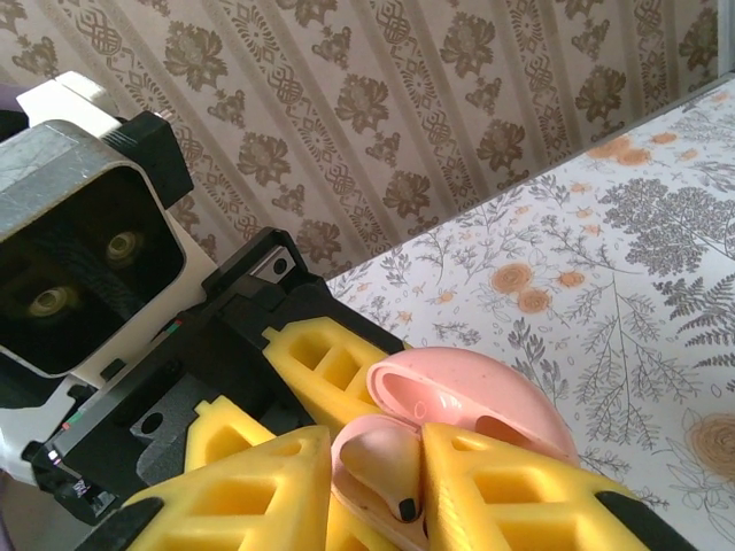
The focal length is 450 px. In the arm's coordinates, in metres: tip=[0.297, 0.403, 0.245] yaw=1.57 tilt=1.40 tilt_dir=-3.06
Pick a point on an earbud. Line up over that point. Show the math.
Earbud: at (381, 458)
Where the gripper would land: (376, 445)
Error right in the image ≈ 0.001 m
Error up in the image ≈ -0.003 m
Image right, in the arm's axes = (cos(yaw), sin(yaw)) = (cos(1.57), sin(1.57)) = (0.001, 1.000)
Image up, in the arm's axes = (-sin(yaw), cos(yaw)) = (-1.000, 0.001)
Move = error right × image right + error up × image up = 0.001 × (0.001, 1.000) + (-0.003) × (-1.000, 0.001) = (0.003, 0.001) m
Goal = tip + move = (0.297, 0.403) + (0.003, 0.001) = (0.300, 0.404) m
Length of the move = √(0.003² + 0.001²) = 0.003 m
Lined up before the move (within 0.02 m)? 0.003 < 0.02, so yes
